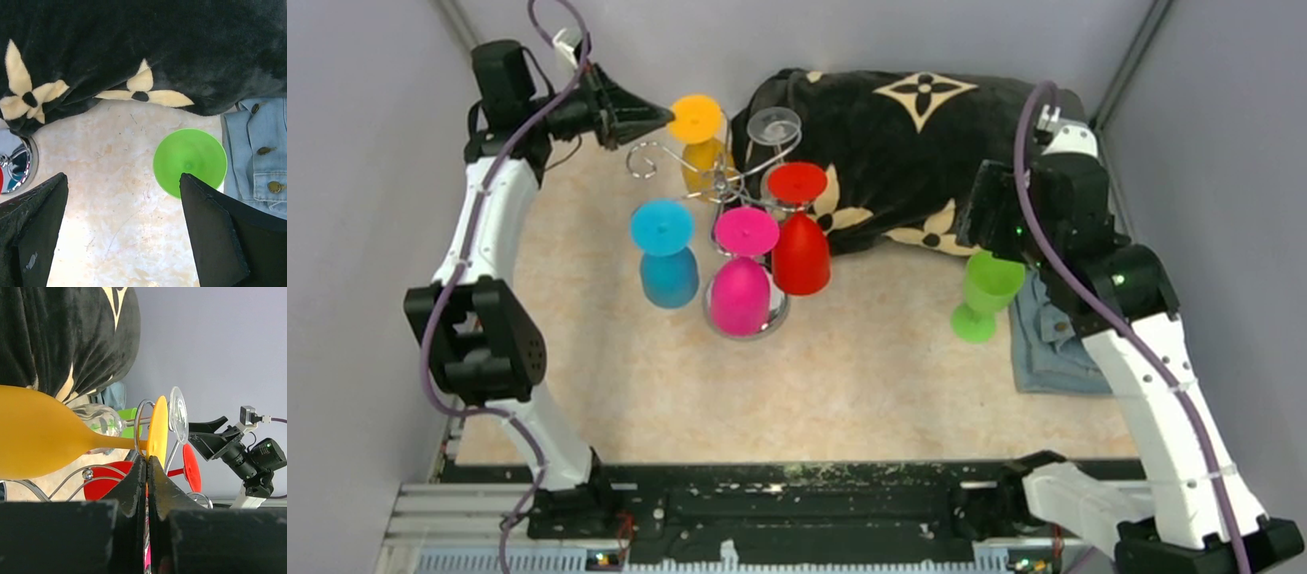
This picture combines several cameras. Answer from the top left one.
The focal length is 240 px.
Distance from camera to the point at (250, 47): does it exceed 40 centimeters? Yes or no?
No.
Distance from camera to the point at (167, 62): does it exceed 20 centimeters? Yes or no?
Yes.
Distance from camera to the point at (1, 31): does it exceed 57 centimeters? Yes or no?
No.
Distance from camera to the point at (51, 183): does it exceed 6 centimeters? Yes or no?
Yes.
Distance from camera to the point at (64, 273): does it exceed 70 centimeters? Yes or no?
No.
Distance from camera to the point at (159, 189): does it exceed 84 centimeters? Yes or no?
No.
